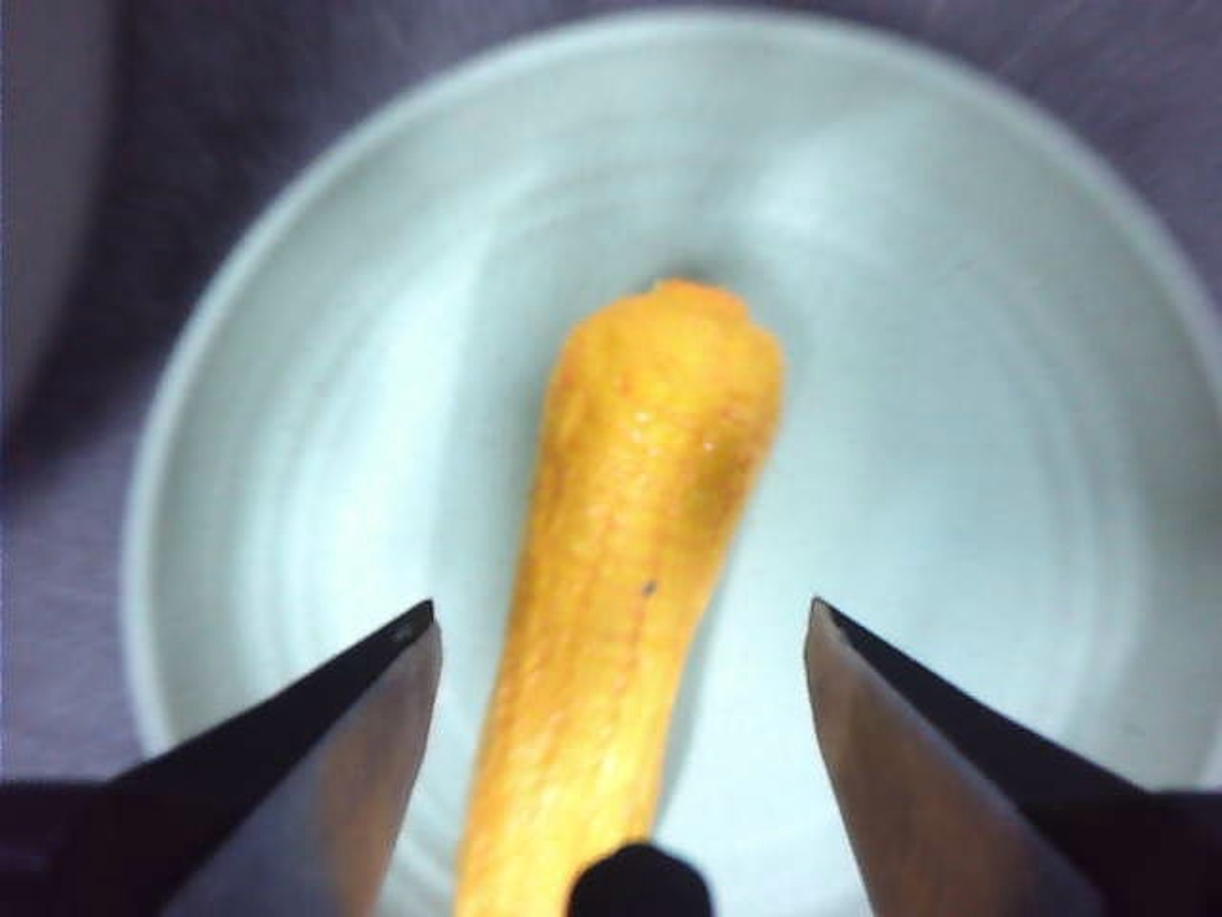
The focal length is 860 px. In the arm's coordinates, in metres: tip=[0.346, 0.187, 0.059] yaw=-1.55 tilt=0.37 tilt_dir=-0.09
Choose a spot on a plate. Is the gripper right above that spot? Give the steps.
Plate: at (990, 482)
Going straight down, the gripper lands at: (623, 614)
Error right in the picture ≈ 0.075 m
Error up in the picture ≈ 0.021 m
Picture right, in the arm's axes = (cos(yaw), sin(yaw)) = (cos(-1.55), sin(-1.55)) = (0.021, -1.000)
Picture up, in the arm's axes = (-sin(yaw), cos(yaw)) = (1.000, 0.021)
Move = error right × picture right + error up × picture up = 0.075 × (0.021, -1.000) + 0.021 × (1.000, 0.021) = (0.023, -0.075) m
New position = tip + move = (0.346, 0.187) + (0.023, -0.075) = (0.369, 0.112) m
Length of the move = √(0.023² + (-0.075)²) = 0.078 m
Lined up (within 0.02 m)? 0.078 ≥ 0.02, so no
